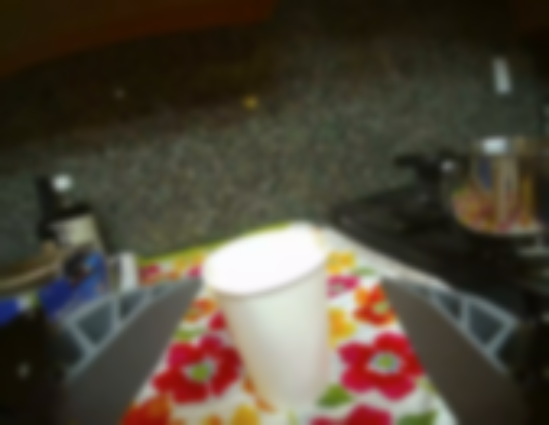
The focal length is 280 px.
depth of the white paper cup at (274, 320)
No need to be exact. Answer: 6 inches
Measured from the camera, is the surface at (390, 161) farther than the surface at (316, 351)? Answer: yes
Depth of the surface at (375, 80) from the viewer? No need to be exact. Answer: 25 inches
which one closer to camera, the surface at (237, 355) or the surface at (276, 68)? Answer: the surface at (237, 355)
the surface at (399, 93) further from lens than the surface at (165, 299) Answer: yes
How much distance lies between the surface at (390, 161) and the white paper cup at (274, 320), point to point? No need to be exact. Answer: 26 inches
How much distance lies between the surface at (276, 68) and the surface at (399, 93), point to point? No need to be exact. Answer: 13 inches
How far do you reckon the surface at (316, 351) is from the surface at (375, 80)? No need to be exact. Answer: 26 inches
